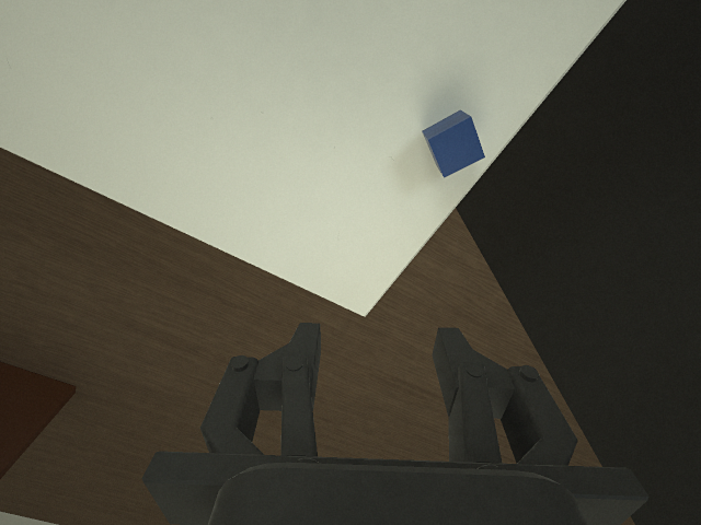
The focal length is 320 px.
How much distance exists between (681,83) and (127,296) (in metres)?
1.657

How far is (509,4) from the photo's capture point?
13.5 centimetres

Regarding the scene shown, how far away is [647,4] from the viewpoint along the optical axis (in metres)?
0.471

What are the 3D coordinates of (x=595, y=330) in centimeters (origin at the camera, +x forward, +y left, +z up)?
(32.6, -25.0, -7.0)

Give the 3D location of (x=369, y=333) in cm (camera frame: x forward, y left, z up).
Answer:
(137.5, -8.2, -30.4)

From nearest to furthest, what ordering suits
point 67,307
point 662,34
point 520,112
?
point 520,112 < point 662,34 < point 67,307

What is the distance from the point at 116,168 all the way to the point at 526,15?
220mm

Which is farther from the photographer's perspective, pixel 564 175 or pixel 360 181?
pixel 564 175

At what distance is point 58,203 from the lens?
3.635 feet

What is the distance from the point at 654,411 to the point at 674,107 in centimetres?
33.4

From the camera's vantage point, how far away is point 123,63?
0.504 feet

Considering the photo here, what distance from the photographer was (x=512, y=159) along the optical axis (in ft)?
1.999

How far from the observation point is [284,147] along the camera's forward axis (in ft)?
0.562

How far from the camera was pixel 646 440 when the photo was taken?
253 millimetres

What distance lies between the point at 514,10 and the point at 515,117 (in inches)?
1.72

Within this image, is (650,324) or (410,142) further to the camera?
(650,324)

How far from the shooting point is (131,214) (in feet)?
3.667
